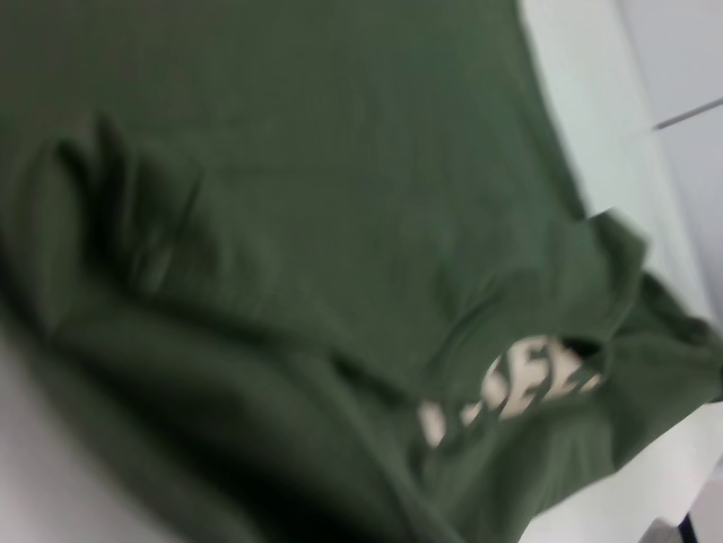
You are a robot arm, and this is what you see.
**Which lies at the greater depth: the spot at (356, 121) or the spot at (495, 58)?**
Looks like the spot at (495, 58).

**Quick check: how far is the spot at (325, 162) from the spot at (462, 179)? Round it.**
Close to 0.14 metres.

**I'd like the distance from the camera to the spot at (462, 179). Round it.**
Roughly 0.44 metres.

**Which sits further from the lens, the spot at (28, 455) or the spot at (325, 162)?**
That would be the spot at (325, 162).

